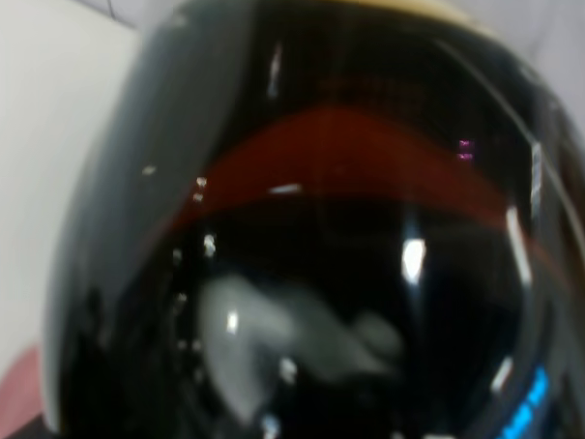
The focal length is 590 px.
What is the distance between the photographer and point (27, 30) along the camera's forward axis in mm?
609

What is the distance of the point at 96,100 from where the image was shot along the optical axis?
583 mm

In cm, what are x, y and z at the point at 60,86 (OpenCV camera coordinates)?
(-22.7, -13.0, 58.5)

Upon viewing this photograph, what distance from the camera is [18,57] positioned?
0.593 meters

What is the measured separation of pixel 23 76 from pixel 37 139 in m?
0.075

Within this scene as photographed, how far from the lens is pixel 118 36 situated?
2.041ft

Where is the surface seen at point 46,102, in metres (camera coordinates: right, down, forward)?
(-0.236, -0.112, 0.576)

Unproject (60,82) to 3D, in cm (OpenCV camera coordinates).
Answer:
(-22.8, -13.4, 58.7)

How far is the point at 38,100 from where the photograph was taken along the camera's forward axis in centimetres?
57.5

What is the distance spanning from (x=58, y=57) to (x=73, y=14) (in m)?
0.057

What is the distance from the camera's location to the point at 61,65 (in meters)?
0.596

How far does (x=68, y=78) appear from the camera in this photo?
591 millimetres

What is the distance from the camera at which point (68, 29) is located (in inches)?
24.27

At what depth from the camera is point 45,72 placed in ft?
1.937
